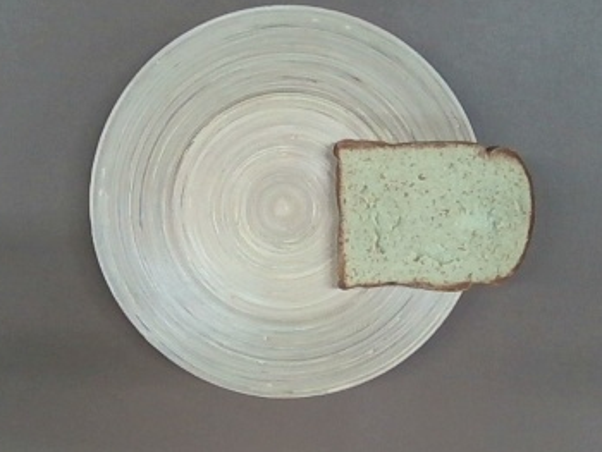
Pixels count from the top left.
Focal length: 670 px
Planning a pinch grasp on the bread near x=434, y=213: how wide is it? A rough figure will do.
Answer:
I'd put it at 140 mm.
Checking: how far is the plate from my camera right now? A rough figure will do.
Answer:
That's 538 mm.
